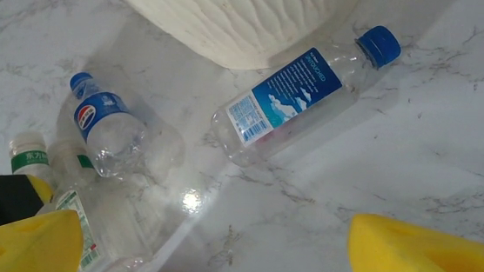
> Is the blue-capped bottle at pixel (300, 100) positioned right of where the gripper is? True or false?
true
> Relative to the blue-capped bottle at pixel (300, 100), which way is the blue-labelled crushed bottle at pixel (104, 126) in the photo: right or left?
left
